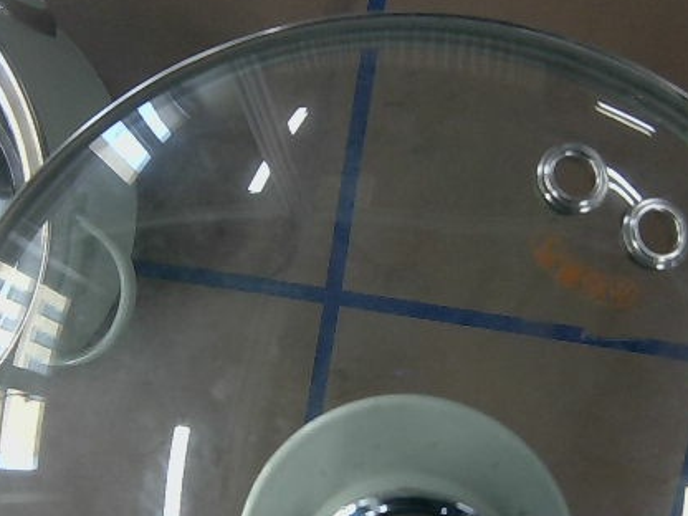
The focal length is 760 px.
Prompt: Are the camera and pixel (23, 396) less than 10 centimetres apart?
Response: no

Prompt: Pixel (38, 9): more than 20 centimetres from the lens or not?
Response: yes

Prompt: What is the distance between pixel (601, 386) and pixel (574, 381), measured point to point in centimeters? Answer in a sentence.
Response: The segment joining pixel (601, 386) and pixel (574, 381) has a length of 1.7 centimetres.

Prompt: Pixel (574, 381) — depth in centimeters? Answer in a sentence.
Response: The camera's distance to pixel (574, 381) comes out to 44.9 centimetres.

Prompt: Find the distance between pixel (614, 20) and the camera. (in centimeters) Answer in a sentence.
Response: From the lens, pixel (614, 20) is about 44.4 centimetres away.

Prompt: Give the range difference of pixel (95, 45) relative to pixel (53, 442). (in centimeters) Answer in a sentence.
Response: With pixel (53, 442) set to zero depth, pixel (95, 45) sits at 23.3 centimetres.

Prompt: Pixel (601, 386) is how far from the camera in centimeters? Answer in a sentence.
Response: Pixel (601, 386) appears at a camera distance of 45.1 centimetres.

